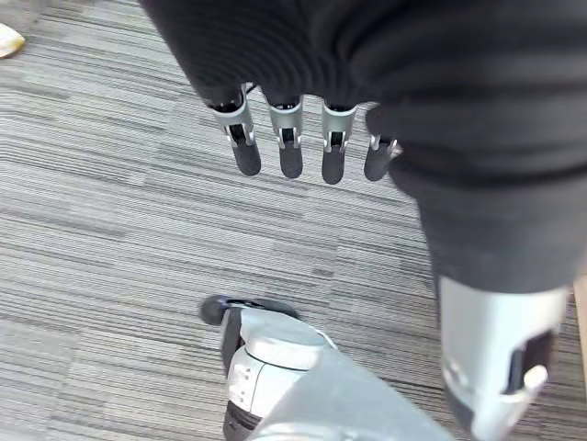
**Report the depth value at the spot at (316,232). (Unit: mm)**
About 560 mm from the camera.

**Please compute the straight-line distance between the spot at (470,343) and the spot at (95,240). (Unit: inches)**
Somewhere around 24.3 in.

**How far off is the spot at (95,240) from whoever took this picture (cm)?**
Roughly 53.6 cm from the viewpoint.

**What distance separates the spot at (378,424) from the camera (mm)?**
Close to 135 mm.

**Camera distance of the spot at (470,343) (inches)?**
Its depth is about 2.6 in.

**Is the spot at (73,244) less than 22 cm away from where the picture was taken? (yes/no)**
no

